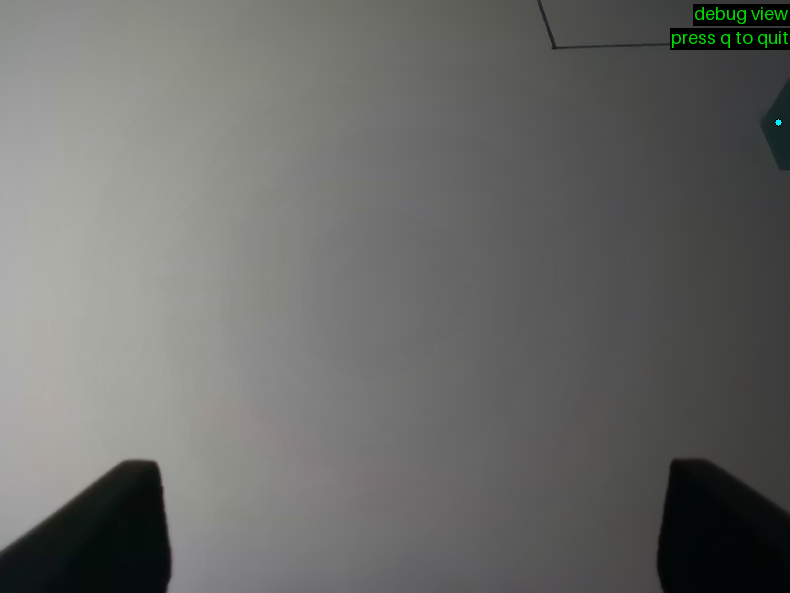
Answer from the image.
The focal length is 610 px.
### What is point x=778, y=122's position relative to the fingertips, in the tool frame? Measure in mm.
right 256 millimeters, up 16 millimeters and forward 334 millimeters

